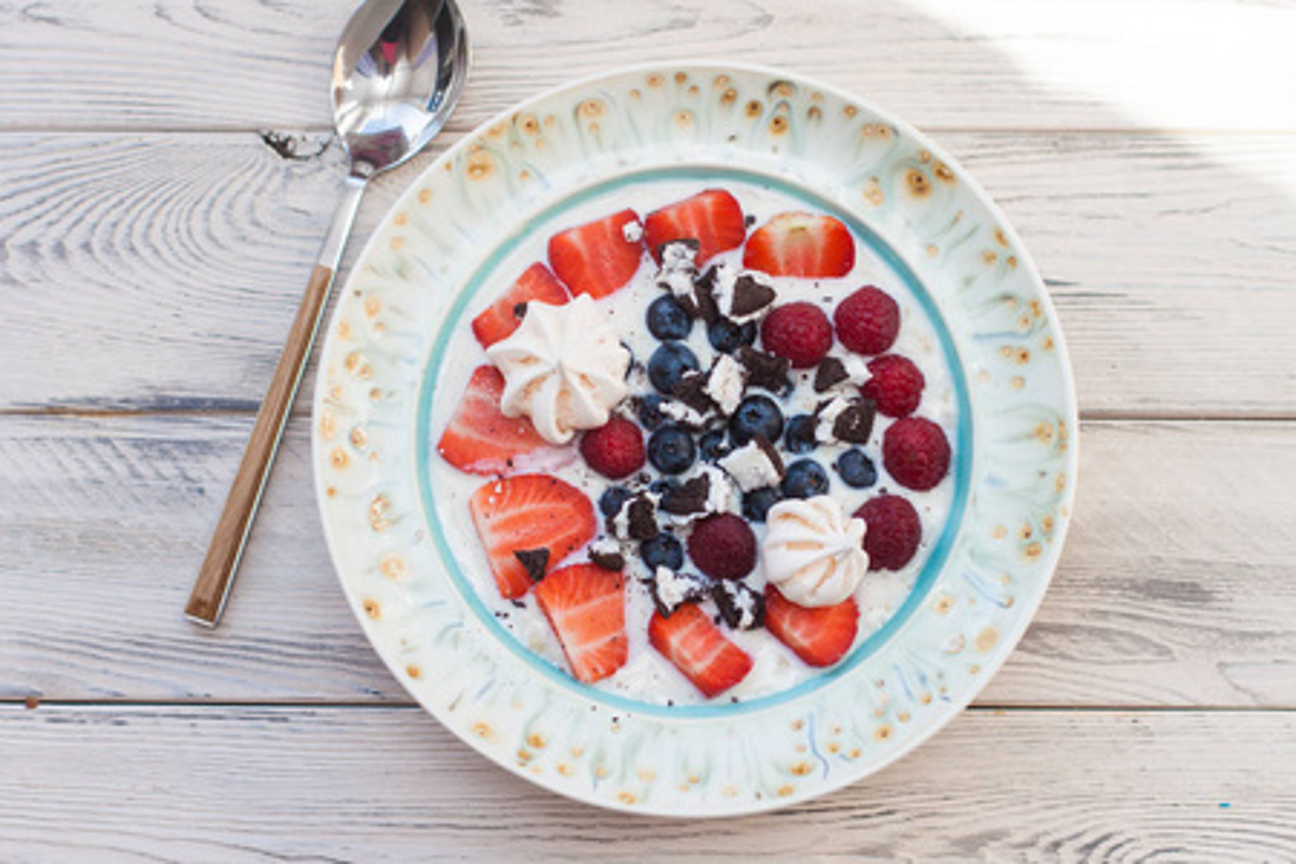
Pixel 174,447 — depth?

49.0 cm.

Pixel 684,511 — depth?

45.8 cm.

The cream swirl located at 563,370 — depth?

45.6 cm.

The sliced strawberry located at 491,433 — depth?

47.3 cm.

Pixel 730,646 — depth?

46.0 cm.

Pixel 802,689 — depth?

46.2 cm.

